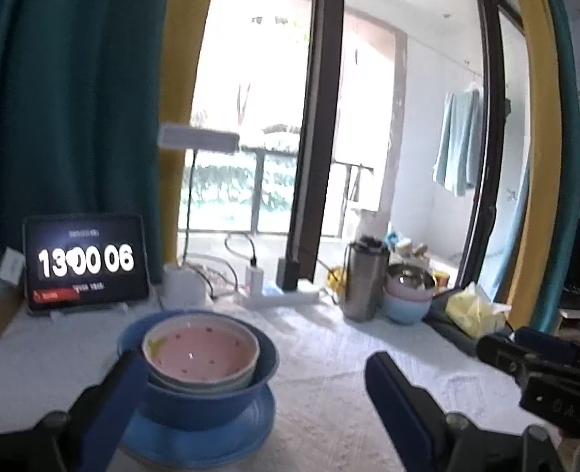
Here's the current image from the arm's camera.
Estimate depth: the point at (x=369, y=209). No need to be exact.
255 cm.
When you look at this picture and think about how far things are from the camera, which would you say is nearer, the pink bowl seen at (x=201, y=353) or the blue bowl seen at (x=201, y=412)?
The blue bowl.
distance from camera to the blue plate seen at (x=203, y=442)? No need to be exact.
26 cm.
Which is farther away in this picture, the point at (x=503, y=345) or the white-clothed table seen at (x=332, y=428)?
The white-clothed table seen at (x=332, y=428).
